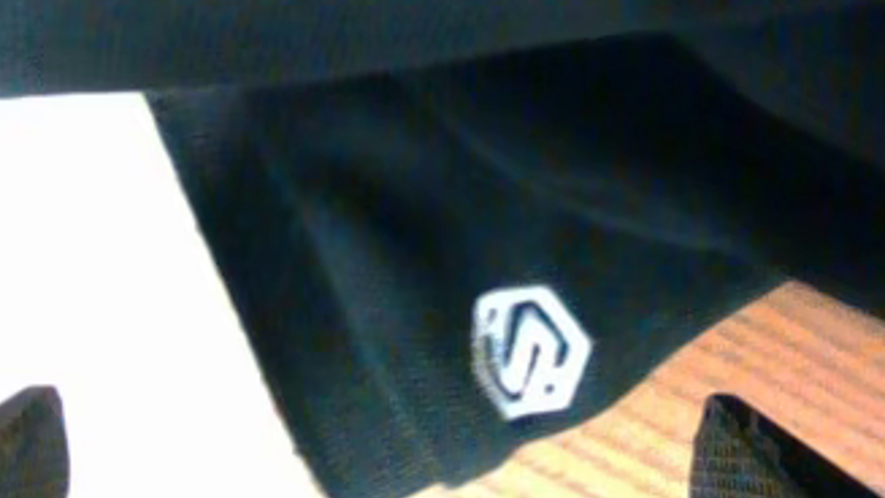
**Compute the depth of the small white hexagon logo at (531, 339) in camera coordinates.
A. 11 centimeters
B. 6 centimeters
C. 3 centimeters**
A

